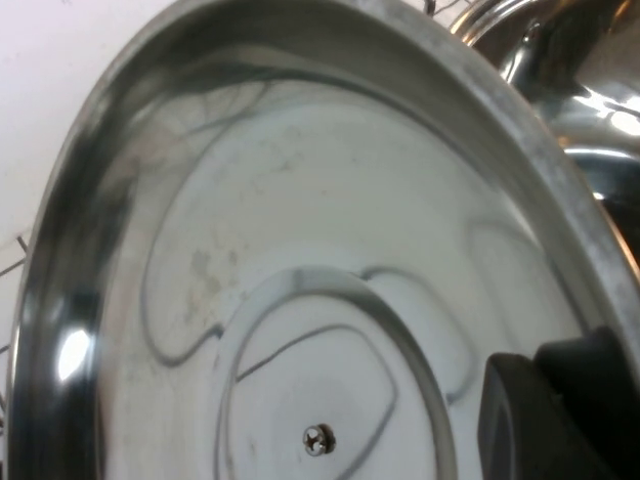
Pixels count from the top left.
range to the small screw near x=318, y=438: 7.2 in.
d(the point at x=403, y=117, the small screw near x=318, y=438): 3.8 in.
the point at x=171, y=46 distance from viewpoint: 6.8 in.
farthest of the point at x=566, y=463 and the point at x=403, y=117: The point at x=403, y=117.
the point at x=60, y=170 distance to camera: 7.9 in.
the point at x=357, y=128/the point at x=18, y=363 closer to camera: The point at x=357, y=128.
the point at x=171, y=46 to the point at x=60, y=170 straight line: 2.4 in.
range to the point at x=544, y=380: 3.9 in.
